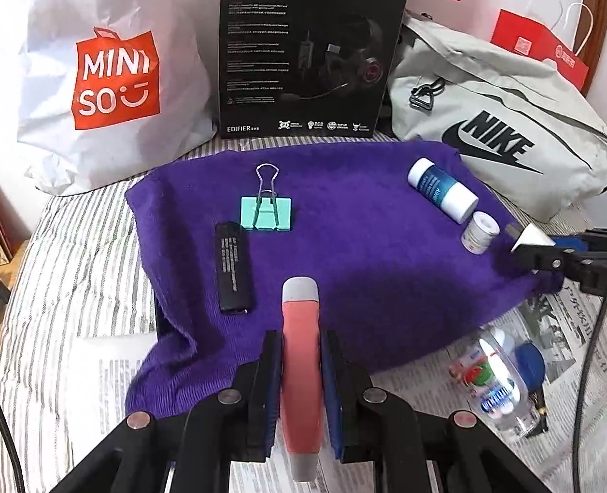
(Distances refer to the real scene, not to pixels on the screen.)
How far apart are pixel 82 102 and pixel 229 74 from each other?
0.162 metres

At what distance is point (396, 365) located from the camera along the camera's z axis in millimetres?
179

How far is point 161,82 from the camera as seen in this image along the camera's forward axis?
0.207 m

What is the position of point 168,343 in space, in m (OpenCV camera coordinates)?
(-0.072, 0.051, 0.140)

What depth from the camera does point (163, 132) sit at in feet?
0.851

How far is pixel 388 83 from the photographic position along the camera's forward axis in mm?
356

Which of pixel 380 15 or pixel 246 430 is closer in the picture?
pixel 246 430

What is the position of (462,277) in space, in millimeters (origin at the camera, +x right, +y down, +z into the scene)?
(140, 26, 234)

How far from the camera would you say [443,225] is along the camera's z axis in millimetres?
276

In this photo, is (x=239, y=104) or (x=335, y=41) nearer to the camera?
(x=335, y=41)

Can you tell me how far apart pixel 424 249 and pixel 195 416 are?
0.234 m

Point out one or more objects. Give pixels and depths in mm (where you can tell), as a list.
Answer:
- purple towel (353, 276): 222 mm
- clear bottle (493, 383)
- black headset box (309, 49): 281 mm
- small white roll (479, 232): 240 mm
- grey Nike bag (498, 132): 296 mm
- teal binder clip (267, 214): 242 mm

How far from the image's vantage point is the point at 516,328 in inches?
8.15

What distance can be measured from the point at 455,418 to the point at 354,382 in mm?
33

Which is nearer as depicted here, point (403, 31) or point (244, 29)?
point (244, 29)

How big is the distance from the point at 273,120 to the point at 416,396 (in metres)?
0.329

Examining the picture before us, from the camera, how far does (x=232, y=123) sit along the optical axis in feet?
1.094

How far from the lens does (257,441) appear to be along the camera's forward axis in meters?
0.062
